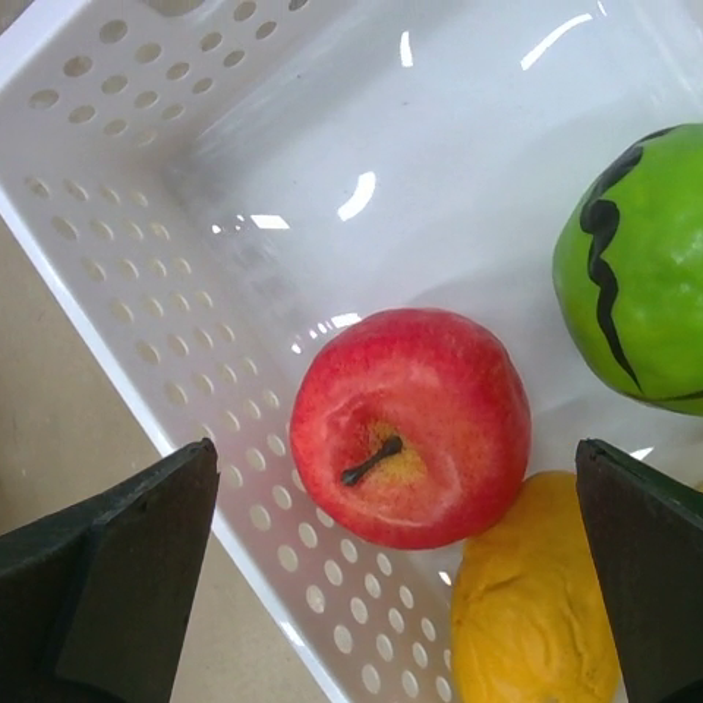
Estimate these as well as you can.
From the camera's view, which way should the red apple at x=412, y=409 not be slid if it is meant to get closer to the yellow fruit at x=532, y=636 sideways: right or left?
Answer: left
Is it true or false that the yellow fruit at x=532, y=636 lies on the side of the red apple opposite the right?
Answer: false
